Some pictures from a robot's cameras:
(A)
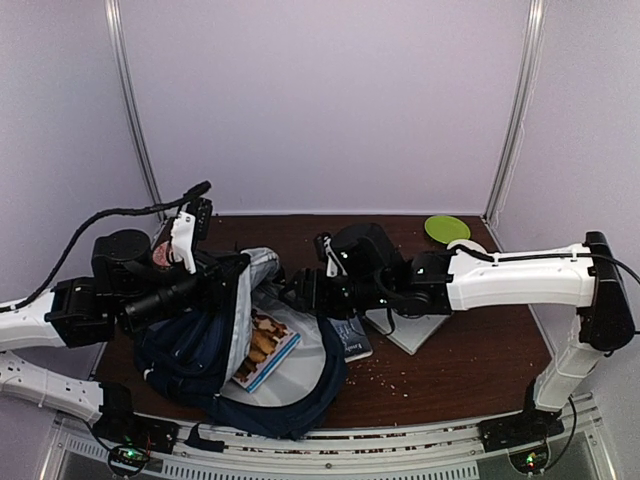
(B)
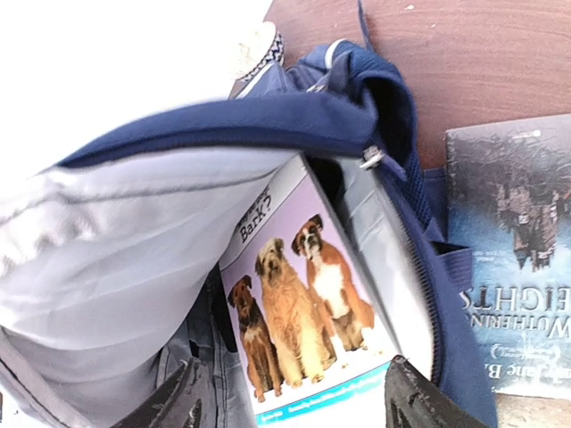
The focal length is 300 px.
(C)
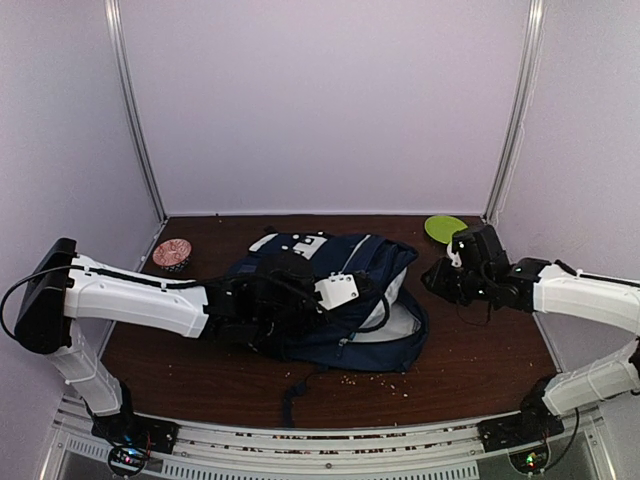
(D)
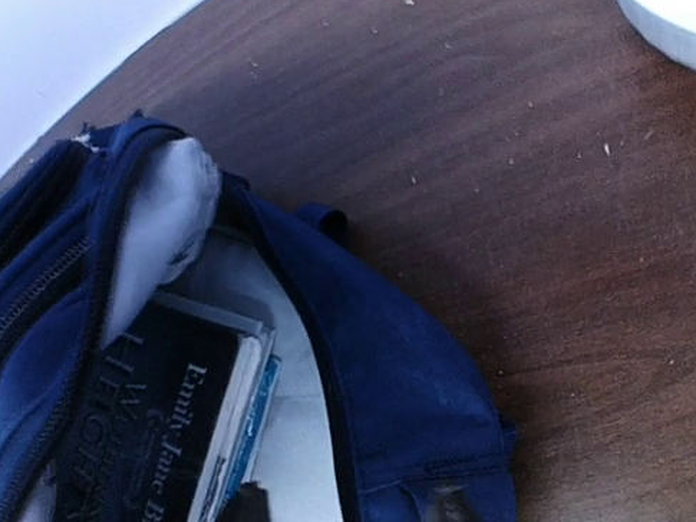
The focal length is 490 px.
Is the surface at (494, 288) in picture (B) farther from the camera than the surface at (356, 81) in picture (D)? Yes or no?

no

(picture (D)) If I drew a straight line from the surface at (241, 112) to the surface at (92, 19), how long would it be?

11.6 inches

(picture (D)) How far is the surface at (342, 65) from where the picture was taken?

12.5 inches

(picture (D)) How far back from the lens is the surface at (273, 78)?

13.8 inches

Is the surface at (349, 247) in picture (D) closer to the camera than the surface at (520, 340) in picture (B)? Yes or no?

no

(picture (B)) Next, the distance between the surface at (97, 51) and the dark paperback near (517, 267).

26.3 inches

